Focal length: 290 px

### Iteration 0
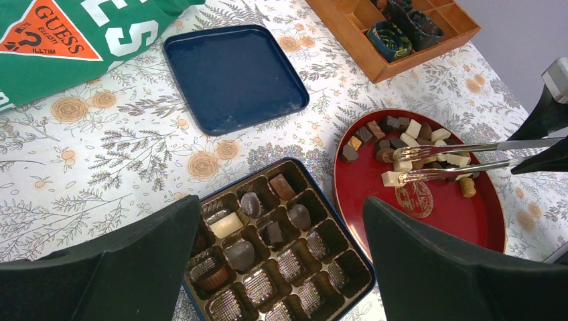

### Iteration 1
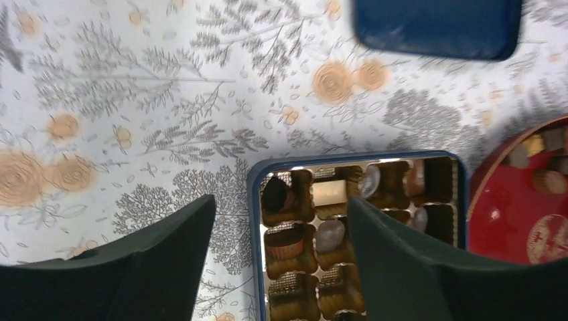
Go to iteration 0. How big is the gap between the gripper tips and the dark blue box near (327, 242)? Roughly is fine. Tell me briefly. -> Roughly 24 cm.
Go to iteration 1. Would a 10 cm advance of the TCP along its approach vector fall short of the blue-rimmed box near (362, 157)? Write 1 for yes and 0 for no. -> 0
